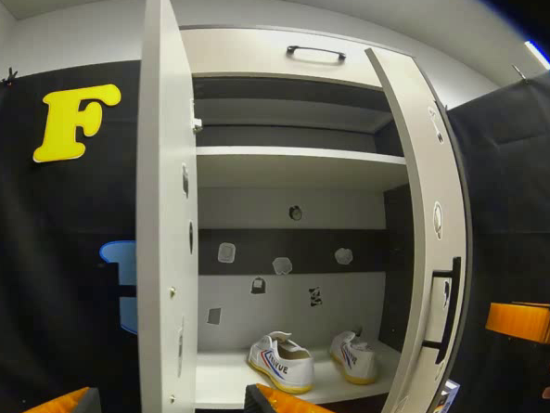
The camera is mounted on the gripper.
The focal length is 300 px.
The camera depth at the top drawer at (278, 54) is 0.516 meters.
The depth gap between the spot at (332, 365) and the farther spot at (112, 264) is 0.176 meters.
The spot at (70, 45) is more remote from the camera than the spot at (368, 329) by 0.126 meters.
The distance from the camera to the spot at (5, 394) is 0.454 meters.
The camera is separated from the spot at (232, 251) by 0.681 meters.
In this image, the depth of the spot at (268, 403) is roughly 0.111 meters.
